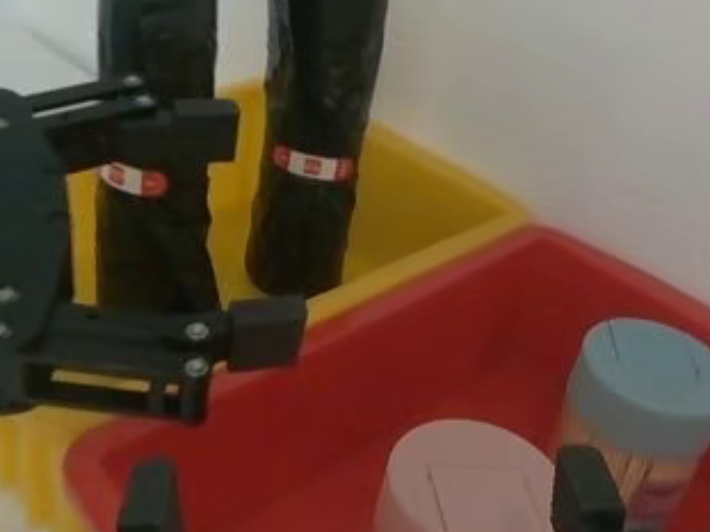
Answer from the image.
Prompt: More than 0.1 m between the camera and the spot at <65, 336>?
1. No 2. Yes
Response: 2. Yes

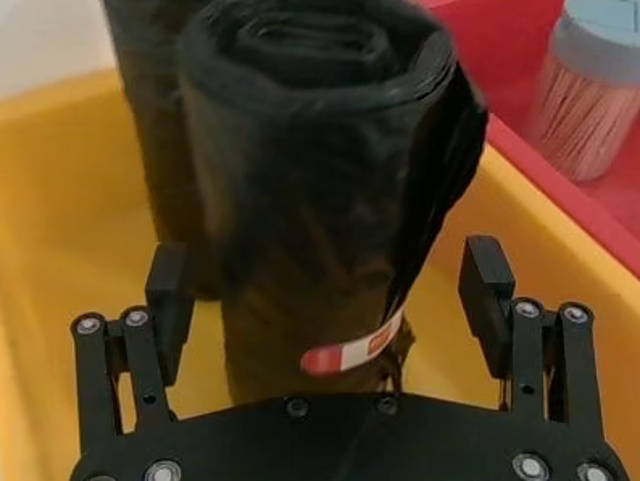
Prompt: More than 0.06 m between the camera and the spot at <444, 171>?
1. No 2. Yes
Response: 2. Yes

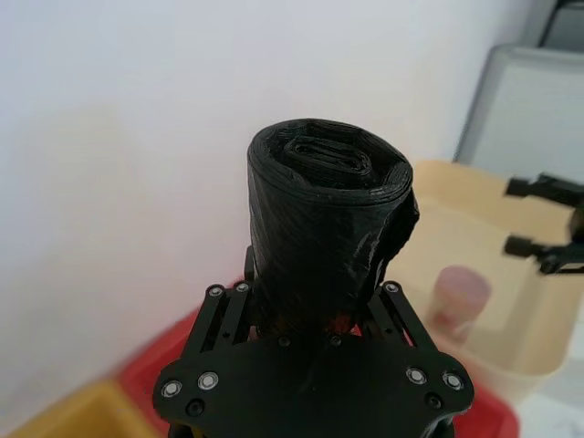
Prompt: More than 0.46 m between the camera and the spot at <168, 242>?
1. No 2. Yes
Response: 1. No

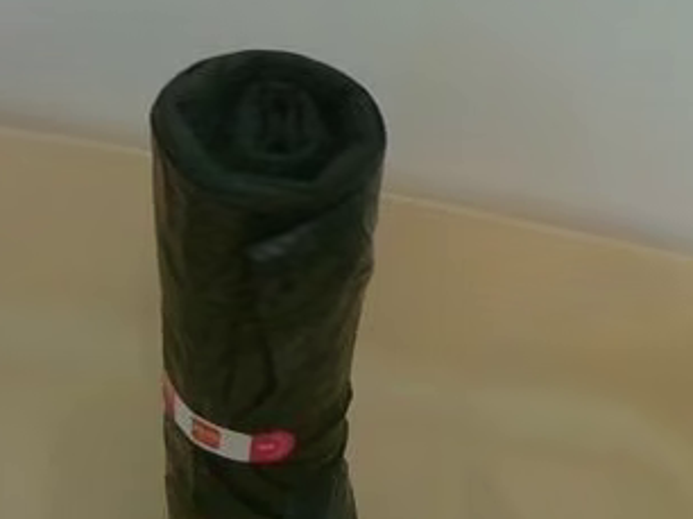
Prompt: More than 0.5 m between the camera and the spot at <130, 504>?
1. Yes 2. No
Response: 2. No

